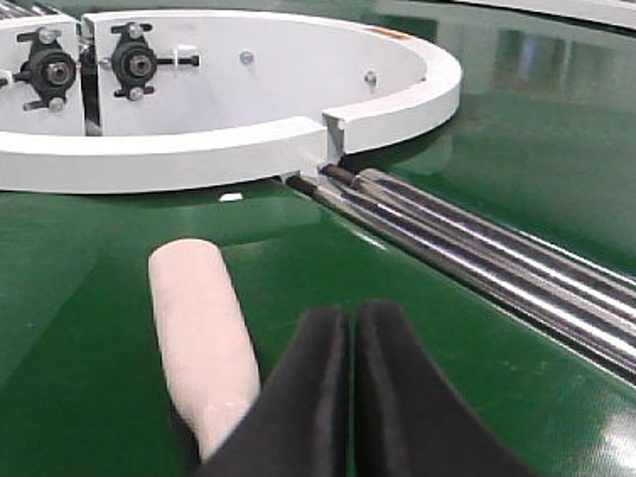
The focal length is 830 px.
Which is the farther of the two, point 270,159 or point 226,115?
point 226,115

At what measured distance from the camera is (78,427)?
15.85 inches

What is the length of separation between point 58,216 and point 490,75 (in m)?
0.632

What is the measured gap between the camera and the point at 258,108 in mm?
1182

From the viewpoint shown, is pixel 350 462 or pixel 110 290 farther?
pixel 110 290

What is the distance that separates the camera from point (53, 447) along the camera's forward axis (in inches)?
15.32

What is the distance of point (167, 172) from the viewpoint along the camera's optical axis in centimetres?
64.0

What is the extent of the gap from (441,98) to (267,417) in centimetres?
73.4

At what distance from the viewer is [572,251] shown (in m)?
0.589

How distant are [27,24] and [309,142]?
1.735ft

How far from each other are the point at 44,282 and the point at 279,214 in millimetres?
177

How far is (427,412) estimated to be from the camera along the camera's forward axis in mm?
92

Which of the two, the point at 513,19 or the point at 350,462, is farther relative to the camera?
the point at 513,19

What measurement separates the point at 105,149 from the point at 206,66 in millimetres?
561

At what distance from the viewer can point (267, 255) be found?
1.852 feet

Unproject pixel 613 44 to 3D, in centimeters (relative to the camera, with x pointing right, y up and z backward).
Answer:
(44.6, 29.2, -122.4)

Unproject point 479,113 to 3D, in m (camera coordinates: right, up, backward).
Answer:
(0.178, 0.136, -0.897)

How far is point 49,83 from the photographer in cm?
105.9

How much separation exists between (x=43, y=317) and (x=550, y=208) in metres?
0.389

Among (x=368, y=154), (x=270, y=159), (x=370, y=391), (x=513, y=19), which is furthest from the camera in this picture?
(x=513, y=19)

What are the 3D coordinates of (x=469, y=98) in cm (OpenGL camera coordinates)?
(17.7, 16.3, -95.4)

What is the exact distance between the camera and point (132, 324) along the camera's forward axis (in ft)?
1.583

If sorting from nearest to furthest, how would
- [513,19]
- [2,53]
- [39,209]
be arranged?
[39,209]
[2,53]
[513,19]
